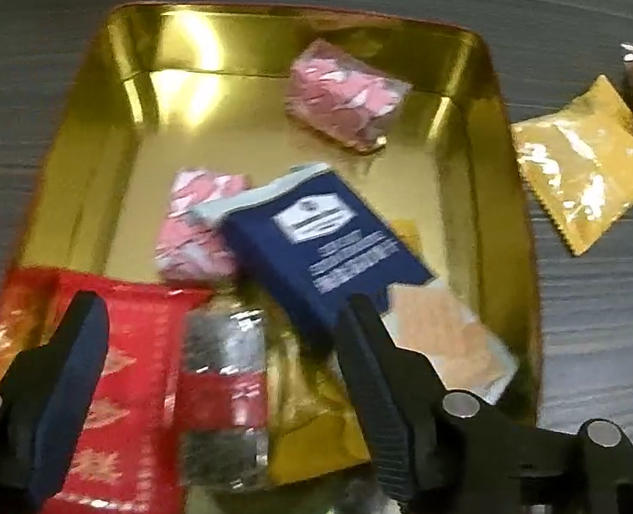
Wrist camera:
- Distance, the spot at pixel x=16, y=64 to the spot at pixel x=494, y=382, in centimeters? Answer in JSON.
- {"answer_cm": 28.7}
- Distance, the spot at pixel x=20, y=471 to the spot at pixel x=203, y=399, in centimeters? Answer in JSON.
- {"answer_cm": 9.5}
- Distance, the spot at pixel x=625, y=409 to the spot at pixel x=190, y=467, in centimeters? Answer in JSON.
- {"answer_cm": 18.9}
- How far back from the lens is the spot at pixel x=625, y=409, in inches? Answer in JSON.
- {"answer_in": 7.9}
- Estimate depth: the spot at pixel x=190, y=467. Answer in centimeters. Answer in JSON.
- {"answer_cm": 14.7}
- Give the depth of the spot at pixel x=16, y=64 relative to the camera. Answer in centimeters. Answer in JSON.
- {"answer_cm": 24.4}
